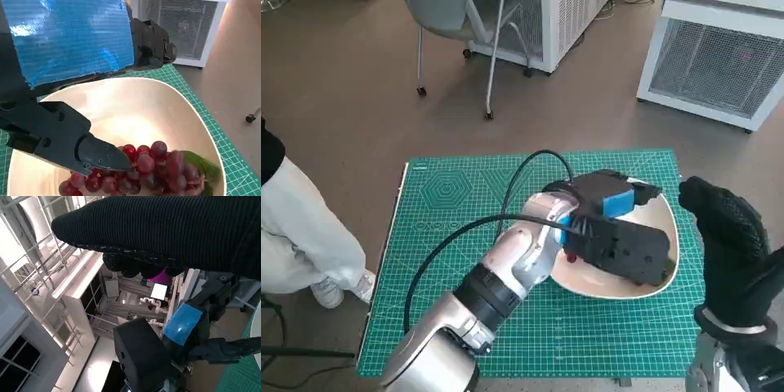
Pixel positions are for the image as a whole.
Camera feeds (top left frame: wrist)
As the crow flies, the spot at pixel 238,102 to the grapes located at 141,176 is 1.175 m.
Comparing the spot at pixel 238,102 and the grapes located at 141,176, the more distant object is the spot at pixel 238,102.
The camera's distance to the spot at pixel 175,182 comes out to 0.194 m.
In the real scene, the spot at pixel 218,110 and the spot at pixel 239,109 are separated by 0.128 m, point to point.
The front-to-back separation from the spot at pixel 147,160 back to the spot at pixel 218,110 is 0.920 m.
